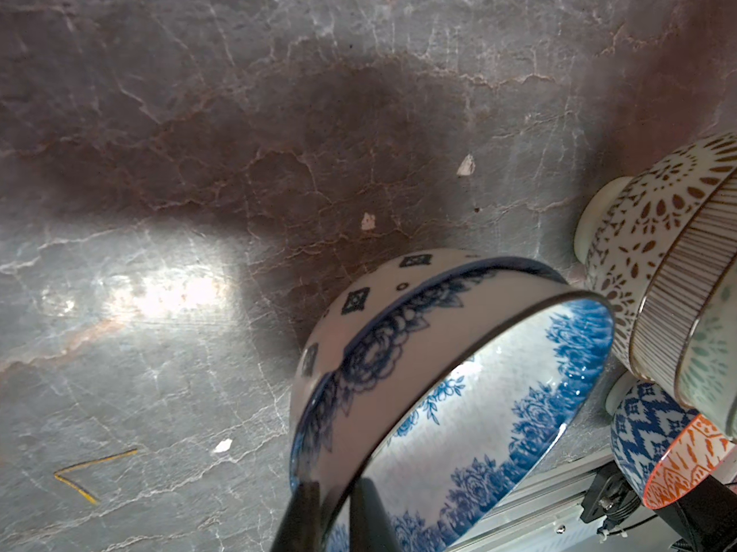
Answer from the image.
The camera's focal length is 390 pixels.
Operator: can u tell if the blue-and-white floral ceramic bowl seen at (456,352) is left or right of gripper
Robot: right
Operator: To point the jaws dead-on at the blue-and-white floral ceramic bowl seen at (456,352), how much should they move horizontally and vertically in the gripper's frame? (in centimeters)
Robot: 2.7 right / 3.5 up
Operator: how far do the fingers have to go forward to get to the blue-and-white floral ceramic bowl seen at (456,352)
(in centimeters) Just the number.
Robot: 0.8
